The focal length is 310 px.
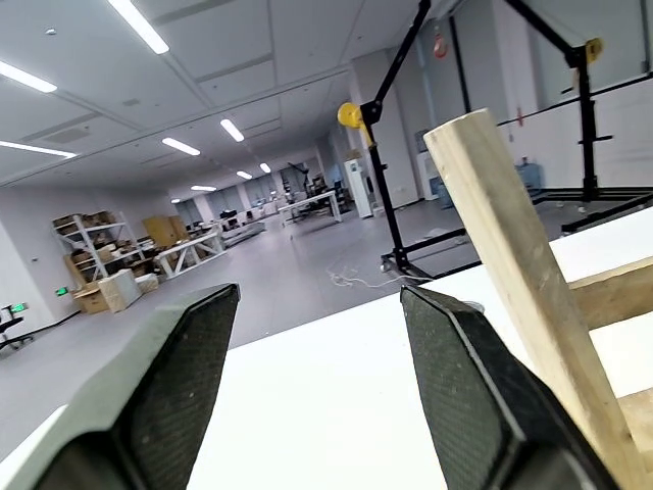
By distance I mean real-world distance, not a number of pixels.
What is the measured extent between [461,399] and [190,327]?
6.0cm

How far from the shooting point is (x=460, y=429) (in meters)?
0.064

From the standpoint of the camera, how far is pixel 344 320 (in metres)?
0.519

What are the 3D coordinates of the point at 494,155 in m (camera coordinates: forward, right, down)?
(0.132, 0.071, -0.047)

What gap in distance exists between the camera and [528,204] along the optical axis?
0.134m

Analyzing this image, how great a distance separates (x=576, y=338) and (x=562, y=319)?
12 millimetres

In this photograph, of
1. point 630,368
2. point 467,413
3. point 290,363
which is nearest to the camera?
point 467,413

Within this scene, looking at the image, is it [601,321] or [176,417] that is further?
[601,321]

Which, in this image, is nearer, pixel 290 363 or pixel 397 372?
pixel 397 372

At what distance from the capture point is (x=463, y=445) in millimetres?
62

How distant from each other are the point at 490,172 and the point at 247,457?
12.79 inches

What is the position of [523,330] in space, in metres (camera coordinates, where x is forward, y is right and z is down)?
(0.163, 0.104, 0.033)

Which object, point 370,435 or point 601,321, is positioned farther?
point 370,435

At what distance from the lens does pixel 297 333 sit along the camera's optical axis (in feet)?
1.733

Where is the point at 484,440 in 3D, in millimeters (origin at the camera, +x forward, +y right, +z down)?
(55, 28, 31)

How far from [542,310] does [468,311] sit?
9.5 cm

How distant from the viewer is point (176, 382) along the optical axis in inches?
2.48

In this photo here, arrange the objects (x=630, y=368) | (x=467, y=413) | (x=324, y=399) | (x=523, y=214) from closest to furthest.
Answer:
(x=467, y=413), (x=523, y=214), (x=630, y=368), (x=324, y=399)

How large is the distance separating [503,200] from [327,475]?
252 mm

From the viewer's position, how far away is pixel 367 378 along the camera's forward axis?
14.24 inches

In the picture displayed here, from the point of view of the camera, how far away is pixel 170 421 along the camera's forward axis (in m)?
0.061

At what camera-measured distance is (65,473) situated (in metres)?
0.045
